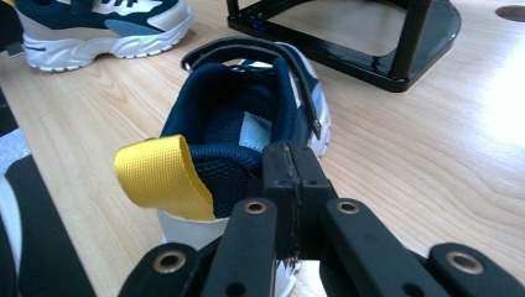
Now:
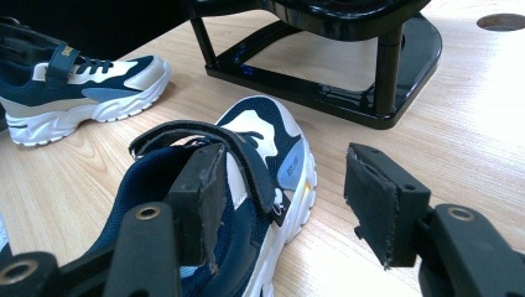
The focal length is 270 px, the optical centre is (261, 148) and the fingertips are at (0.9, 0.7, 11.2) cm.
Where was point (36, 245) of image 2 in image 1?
[59, 157]
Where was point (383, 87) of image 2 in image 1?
[404, 50]
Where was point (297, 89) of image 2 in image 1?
[317, 48]
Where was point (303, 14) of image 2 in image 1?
out of view
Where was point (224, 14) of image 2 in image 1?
out of view
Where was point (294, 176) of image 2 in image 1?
[319, 108]
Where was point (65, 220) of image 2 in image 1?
[86, 139]
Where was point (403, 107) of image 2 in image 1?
[417, 75]
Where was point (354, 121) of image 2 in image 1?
[369, 83]
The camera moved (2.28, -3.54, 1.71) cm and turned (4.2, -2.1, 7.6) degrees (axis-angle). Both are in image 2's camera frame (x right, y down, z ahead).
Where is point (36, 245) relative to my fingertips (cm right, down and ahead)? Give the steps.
In image 1: (59, 157)
Lens distortion: small
With the camera's turn undone = (59, 157) rotated by (-4.2, 2.1, -7.6) degrees = (77, 202)
Parallax in y = 202 - 245 = -43 px
Pixels from centre = 202 - 148 = 54 px
Depth = (focal length * move down - pixels from centre * move ahead) / parallax = (270 * (-3.54) - 54 * 1.71) / (-43) = (-955.8 - 92.34) / (-43) = -1048.14 / (-43) = 24.4 cm
Right of the camera: about -20.6 cm
Down from the camera: about 8.9 cm
Offset = (right, down, depth) - fingertips = (-20.6, 8.9, 24.4) - (0.9, 0.7, 11.2) = (-21.5, 8.2, 13.2) cm
Between the fingers? no
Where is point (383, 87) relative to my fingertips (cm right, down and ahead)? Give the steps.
In image 1: (404, 50)
Lens distortion: small
With the camera's turn undone = (404, 50) rotated by (-4.2, 2.1, -7.6) degrees = (400, 52)
Parallax in y = 52 - 87 = -35 px
Pixels from centre = 52 - 148 = -96 px
Depth = (focal length * move down - pixels from centre * move ahead) / parallax = (270 * (-3.54) - (-96) * 1.71) / (-35) = (-955.8 - (-164.16)) / (-35) = -791.64 / (-35) = 22.6 cm
Right of the camera = (x - centre x) * depth / focal length = (383 - 261) * 22.6 / 270 = 10.2 cm
Down from the camera = (y - centre y) * depth / focal length = (87 - 148) * 22.6 / 270 = -5.1 cm
Offset = (right, down, depth) - fingertips = (10.2, -5.1, 22.6) - (0.9, 0.7, 11.2) = (9.3, -5.8, 11.4) cm
Between the fingers? no
